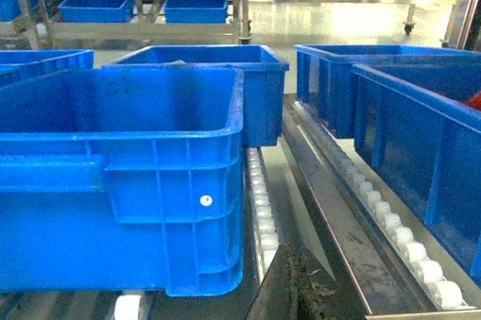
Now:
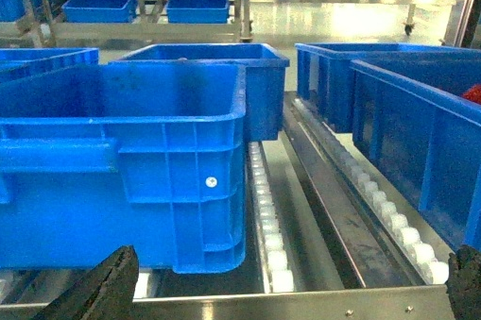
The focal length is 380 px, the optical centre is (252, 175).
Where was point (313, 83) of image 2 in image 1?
[313, 85]
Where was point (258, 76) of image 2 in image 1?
[257, 81]
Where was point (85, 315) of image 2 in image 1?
on the gripper
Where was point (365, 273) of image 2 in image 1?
[370, 297]
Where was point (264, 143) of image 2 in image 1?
[262, 148]
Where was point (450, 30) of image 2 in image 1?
[452, 31]
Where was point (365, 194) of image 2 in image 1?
[368, 205]
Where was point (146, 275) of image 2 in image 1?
[138, 297]
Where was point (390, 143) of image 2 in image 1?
[394, 150]
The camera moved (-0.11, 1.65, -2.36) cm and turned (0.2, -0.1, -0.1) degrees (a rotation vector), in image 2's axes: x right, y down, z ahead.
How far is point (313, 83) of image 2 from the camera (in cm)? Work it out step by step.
In image 1: (313, 85)
Lens distortion: small
With the camera's turn undone = (313, 85) rotated by (-0.2, 0.1, 0.1) degrees = (314, 86)
Shift in y = 86 - 83 = 3 px, too small to triangulate
Estimated depth: about 102.2 cm
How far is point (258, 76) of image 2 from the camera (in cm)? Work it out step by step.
In image 1: (257, 81)
Lens distortion: small
With the camera's turn undone = (257, 81) rotated by (-0.2, 0.1, 0.1) degrees = (258, 82)
Shift in y = 82 - 76 = 6 px, too small to triangulate
Estimated depth: about 74.8 cm
